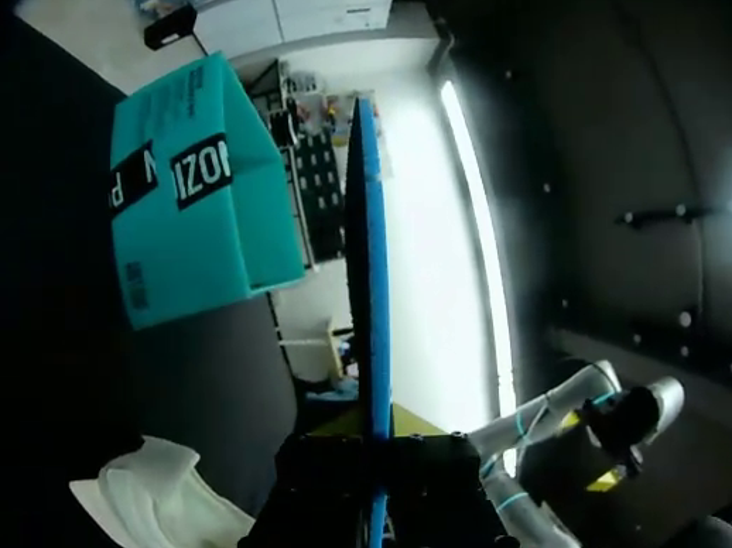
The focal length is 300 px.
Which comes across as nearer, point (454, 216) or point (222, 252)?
point (222, 252)

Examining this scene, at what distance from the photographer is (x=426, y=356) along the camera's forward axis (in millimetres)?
3269

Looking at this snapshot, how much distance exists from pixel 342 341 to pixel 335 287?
575 millimetres

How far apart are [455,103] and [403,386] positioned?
3.217m

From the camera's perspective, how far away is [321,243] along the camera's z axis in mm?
2754

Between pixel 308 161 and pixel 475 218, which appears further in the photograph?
pixel 475 218

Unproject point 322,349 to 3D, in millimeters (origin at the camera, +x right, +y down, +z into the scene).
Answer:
(-476, 821, 3169)

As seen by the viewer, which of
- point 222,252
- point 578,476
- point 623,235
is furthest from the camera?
point 578,476

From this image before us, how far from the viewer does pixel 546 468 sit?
3.008 metres

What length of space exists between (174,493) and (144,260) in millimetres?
218

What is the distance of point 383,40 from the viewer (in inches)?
100.83

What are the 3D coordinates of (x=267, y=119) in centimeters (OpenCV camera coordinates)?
(-79.9, -125.3, 208.8)

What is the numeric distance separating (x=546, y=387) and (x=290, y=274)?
12.007 ft

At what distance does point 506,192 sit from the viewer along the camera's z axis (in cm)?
293.5

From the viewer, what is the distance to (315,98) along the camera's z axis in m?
3.087

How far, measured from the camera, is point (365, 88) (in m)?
3.185

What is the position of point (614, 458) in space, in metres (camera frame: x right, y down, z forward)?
(0.330, 0.242, 0.235)

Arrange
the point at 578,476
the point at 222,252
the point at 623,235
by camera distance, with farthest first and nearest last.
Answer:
the point at 578,476 → the point at 623,235 → the point at 222,252

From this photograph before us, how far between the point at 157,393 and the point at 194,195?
8.70 inches

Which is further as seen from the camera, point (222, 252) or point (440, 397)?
point (440, 397)

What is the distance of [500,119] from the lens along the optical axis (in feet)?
9.374

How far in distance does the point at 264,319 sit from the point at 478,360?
3184mm

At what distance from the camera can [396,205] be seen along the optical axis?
320.5 cm
